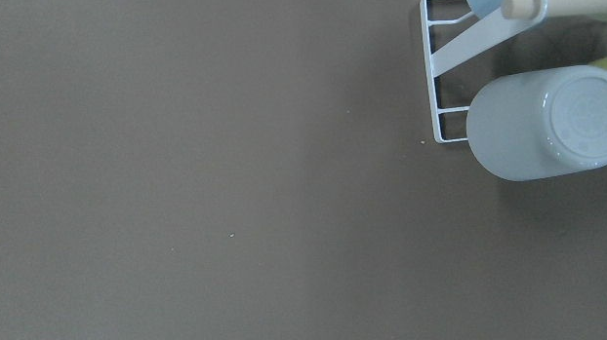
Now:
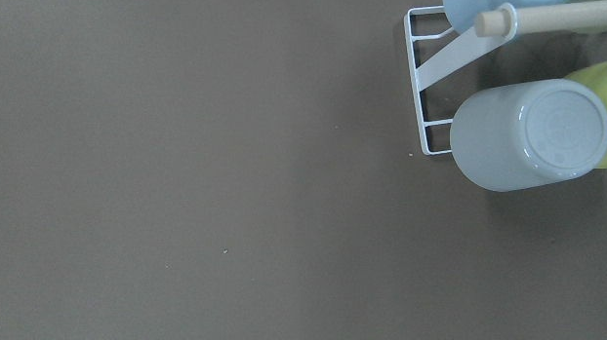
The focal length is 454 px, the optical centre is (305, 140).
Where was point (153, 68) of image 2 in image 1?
[163, 47]
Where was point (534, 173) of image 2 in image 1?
[556, 162]
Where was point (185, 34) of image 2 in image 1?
[196, 12]
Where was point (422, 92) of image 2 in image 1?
[436, 78]
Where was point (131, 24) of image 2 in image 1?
[140, 1]
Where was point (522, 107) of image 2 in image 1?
[546, 94]
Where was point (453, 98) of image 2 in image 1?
[467, 86]
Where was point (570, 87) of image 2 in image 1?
[596, 73]
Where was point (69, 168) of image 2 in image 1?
[75, 146]
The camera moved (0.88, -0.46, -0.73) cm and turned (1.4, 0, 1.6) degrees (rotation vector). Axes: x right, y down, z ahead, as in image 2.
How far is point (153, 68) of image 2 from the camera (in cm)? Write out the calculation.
Match in image 1: (163, 47)
Lens distortion: small
With the camera's turn undone = (163, 47) rotated by (-1.4, 0, -1.6) degrees = (161, 62)
Shift in x = 161 − 153 = 8 px, too small to triangulate
Depth by eye ≈ 40.2 cm
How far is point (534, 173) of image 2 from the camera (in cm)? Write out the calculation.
Match in image 1: (556, 162)
Lens distortion: small
With the camera's turn undone = (556, 162) rotated by (-1.4, 0, -1.6) degrees = (557, 166)
Shift in x = 557 − 534 = 23 px
Pixels from centre = 557 − 305 = 252 px
Depth = (focal length × move right − pixels from centre × move ahead) / shift = (454 × 0.88 − 252 × (-0.73)) / 23 = (399.52 − (-183.96)) / 23 = 583.48 / 23 = 25.4 cm
